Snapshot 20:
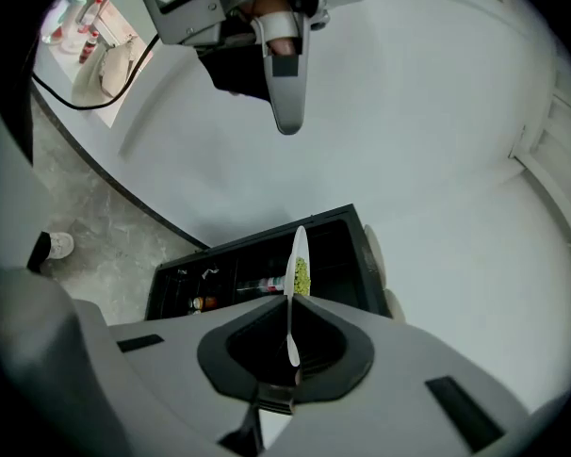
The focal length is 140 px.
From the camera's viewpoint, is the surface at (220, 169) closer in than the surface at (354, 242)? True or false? false
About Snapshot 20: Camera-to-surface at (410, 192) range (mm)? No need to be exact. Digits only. 623
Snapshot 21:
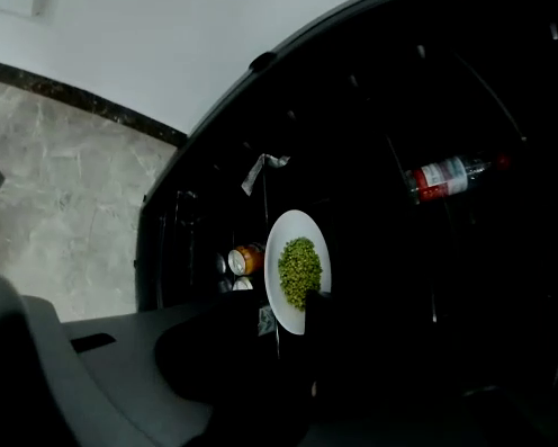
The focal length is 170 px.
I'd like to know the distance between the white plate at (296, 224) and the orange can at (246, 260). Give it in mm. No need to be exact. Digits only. 161
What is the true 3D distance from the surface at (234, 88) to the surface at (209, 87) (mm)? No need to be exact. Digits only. 350
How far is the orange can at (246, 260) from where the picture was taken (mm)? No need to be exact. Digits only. 335
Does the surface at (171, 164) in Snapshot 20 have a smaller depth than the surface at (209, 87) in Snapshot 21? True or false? false
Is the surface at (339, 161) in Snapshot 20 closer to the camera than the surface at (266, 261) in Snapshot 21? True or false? false
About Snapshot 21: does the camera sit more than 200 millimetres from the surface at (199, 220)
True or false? true
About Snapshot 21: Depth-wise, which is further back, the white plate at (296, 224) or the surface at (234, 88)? white plate at (296, 224)
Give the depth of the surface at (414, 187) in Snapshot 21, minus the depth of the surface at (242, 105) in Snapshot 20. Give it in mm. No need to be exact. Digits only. -124
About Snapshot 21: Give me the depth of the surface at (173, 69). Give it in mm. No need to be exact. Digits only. 293
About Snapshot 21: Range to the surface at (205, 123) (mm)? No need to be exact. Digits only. 171
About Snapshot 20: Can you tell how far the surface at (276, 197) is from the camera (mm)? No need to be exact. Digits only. 677
